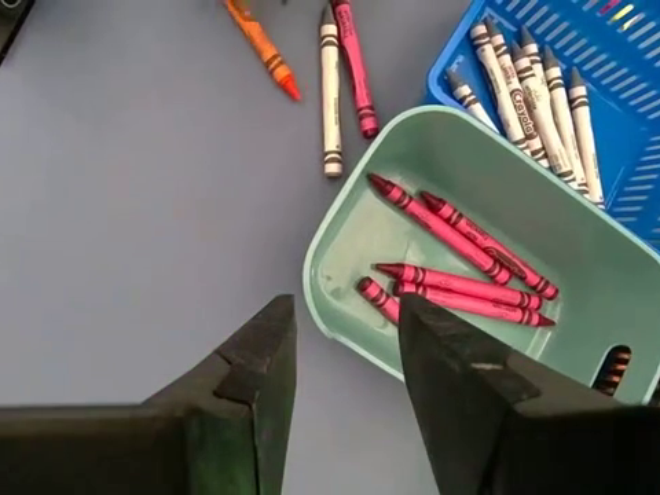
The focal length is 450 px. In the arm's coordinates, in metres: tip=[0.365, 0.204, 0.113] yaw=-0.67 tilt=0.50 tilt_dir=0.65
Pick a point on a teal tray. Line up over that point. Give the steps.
Teal tray: pixel (587, 255)
Spot straight below the gripper: (315, 317)
Gap right in the image ≈ 0.136 m
Gap up in the image ≈ 0.028 m
Image right, in the arm's axes = (cos(yaw), sin(yaw)) = (cos(-0.67), sin(-0.67)) = (0.784, -0.621)
Image up, in the arm's axes = (-sin(yaw), cos(yaw)) = (0.621, 0.784)
Move = gap right * image right + gap up * image up = 0.136 * (0.784, -0.621) + 0.028 * (0.621, 0.784) = (0.124, -0.063) m
New position = tip + move = (0.365, 0.204) + (0.124, -0.063) = (0.489, 0.141) m
Distance to move = sqrt(0.124^2 + (-0.063)^2) = 0.139 m
Lined up before the move (within 0.02 m)? 0.139 >= 0.02, so no
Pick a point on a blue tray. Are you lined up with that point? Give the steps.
Blue tray: pixel (635, 124)
Spot straight below the gripper: (315, 317)
Gap right in the image ≈ 0.199 m
Gap up in the image ≈ 0.109 m
Image right, in the arm's axes = (cos(yaw), sin(yaw)) = (cos(-0.67), sin(-0.67)) = (0.784, -0.621)
Image up, in the arm's axes = (-sin(yaw), cos(yaw)) = (0.621, 0.784)
Move = gap right * image right + gap up * image up = 0.199 * (0.784, -0.621) + 0.109 * (0.621, 0.784) = (0.224, -0.038) m
New position = tip + move = (0.365, 0.204) + (0.224, -0.038) = (0.589, 0.166) m
Distance to move = sqrt(0.224^2 + (-0.038)^2) = 0.227 m
Lined up (within 0.02 m)? 0.227 >= 0.02, so no
